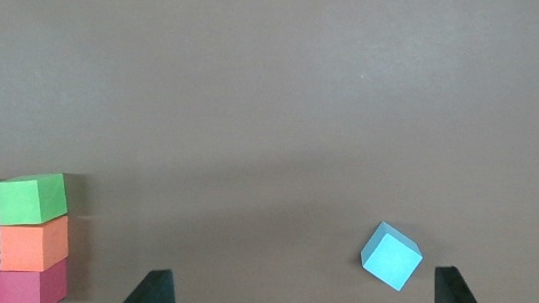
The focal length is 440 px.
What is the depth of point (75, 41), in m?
0.644
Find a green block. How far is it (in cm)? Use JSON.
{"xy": [29, 199], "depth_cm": 59.1}
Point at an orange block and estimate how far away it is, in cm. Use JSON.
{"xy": [29, 247], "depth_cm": 59.7}
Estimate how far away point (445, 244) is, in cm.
65.6
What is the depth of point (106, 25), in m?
0.643
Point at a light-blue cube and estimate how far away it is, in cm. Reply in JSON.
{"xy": [392, 256], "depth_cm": 59.8}
